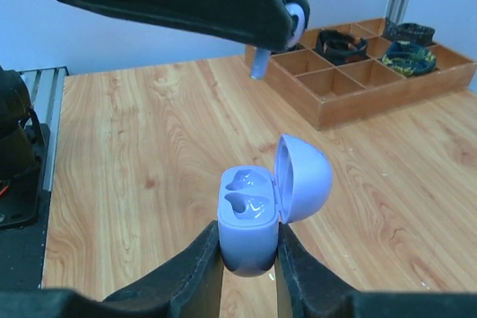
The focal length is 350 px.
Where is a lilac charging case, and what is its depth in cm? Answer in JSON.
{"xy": [256, 199], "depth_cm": 12.1}
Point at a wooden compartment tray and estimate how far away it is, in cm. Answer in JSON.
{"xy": [354, 90], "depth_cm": 55.9}
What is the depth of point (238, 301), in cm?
32.4
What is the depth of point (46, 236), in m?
0.371
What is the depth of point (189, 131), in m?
0.521
